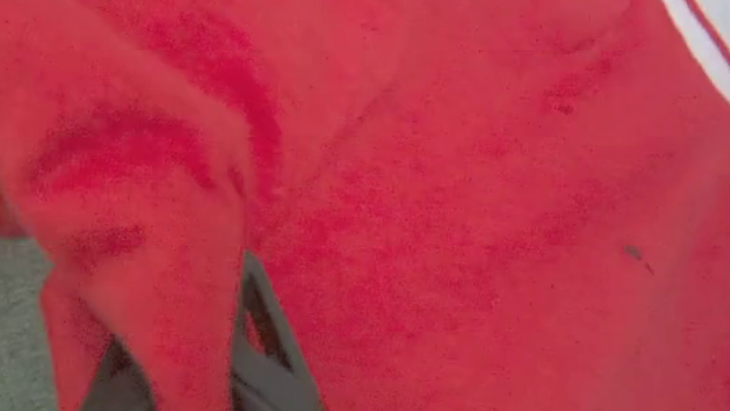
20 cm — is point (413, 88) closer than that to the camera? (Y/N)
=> Y
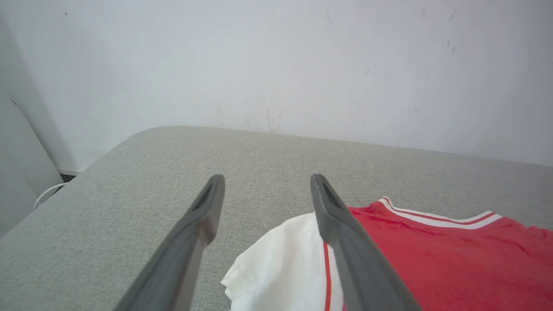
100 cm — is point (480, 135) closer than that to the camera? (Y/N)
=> Y
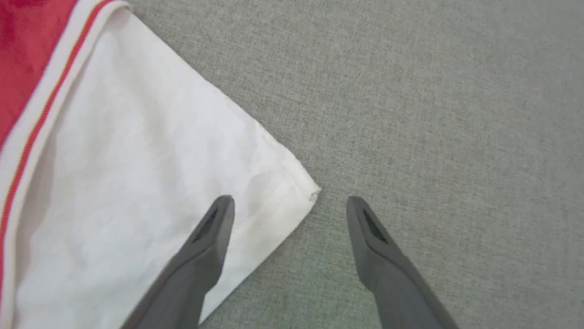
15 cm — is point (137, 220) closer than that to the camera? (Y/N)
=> Y
